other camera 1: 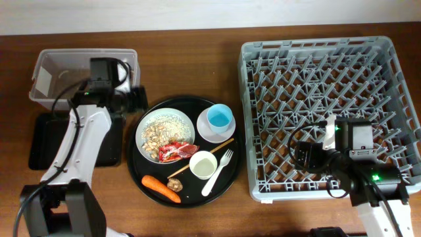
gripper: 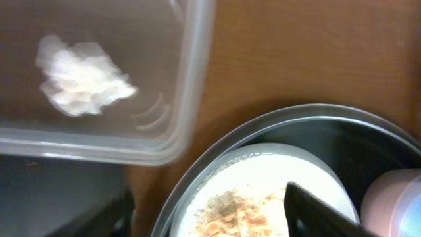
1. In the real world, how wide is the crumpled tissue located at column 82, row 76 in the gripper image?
I'd say 0.087 meters.
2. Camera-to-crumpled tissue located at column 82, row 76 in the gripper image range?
0.201 meters, roughly.
